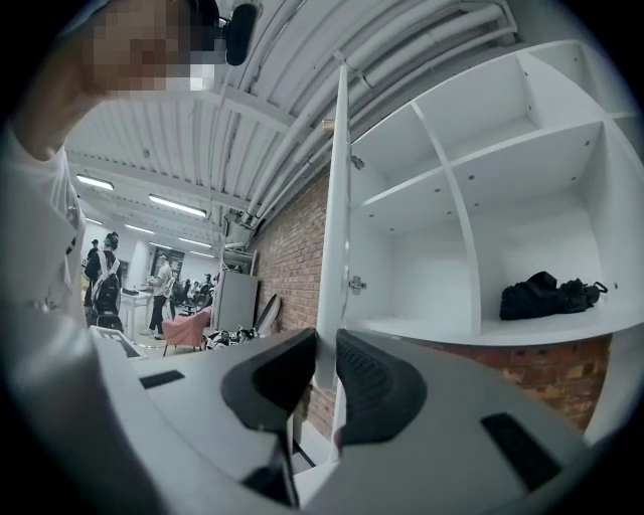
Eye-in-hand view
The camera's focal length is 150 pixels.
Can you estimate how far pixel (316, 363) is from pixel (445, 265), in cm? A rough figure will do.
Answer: 48 centimetres
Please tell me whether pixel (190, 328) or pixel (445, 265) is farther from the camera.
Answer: pixel (190, 328)
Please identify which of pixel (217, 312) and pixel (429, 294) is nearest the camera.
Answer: pixel (429, 294)
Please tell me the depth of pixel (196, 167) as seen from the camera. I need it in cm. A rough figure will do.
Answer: 176 centimetres
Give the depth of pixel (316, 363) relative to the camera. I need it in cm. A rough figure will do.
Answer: 10 centimetres
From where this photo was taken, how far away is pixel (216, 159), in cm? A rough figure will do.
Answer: 168 centimetres
